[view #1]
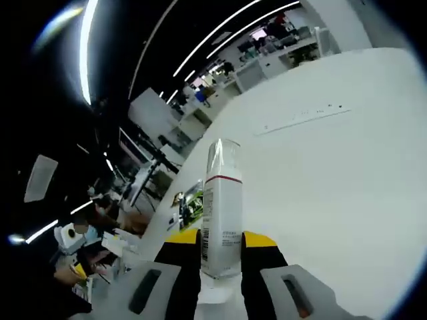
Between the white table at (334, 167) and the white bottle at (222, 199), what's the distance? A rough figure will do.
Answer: Roughly 20cm
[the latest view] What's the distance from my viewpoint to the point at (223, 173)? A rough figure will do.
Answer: Roughly 11cm
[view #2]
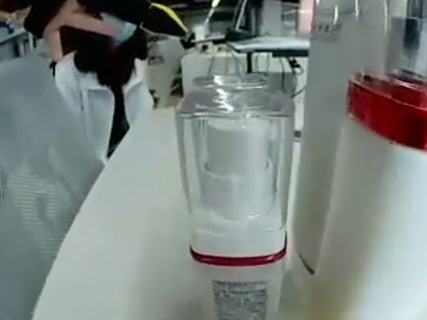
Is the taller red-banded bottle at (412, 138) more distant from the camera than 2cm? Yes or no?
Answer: Yes
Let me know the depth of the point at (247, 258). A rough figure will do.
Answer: Roughly 7cm
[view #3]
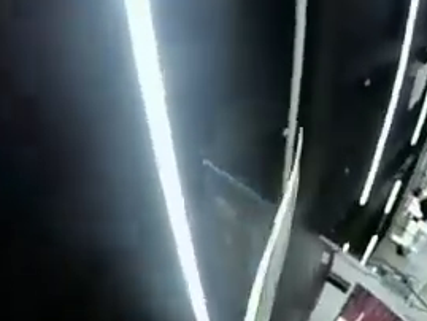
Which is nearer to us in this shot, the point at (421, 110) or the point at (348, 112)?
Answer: The point at (348, 112)
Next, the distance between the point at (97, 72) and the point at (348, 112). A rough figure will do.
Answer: Roughly 329cm
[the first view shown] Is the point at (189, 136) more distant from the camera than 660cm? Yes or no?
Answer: No
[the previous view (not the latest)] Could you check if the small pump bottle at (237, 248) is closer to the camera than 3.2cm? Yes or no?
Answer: No
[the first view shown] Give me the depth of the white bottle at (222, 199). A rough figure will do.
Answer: Roughly 10cm
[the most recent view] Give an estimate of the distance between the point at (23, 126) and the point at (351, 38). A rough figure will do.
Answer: Roughly 352cm
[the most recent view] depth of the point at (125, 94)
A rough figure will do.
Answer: Roughly 220cm
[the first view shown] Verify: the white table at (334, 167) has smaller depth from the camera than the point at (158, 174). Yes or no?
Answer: Yes
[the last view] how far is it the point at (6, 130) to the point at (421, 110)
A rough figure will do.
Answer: Roughly 579cm
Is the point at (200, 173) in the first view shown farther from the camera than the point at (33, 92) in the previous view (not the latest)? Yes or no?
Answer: Yes
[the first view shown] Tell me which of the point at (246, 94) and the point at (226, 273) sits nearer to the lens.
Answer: The point at (226, 273)
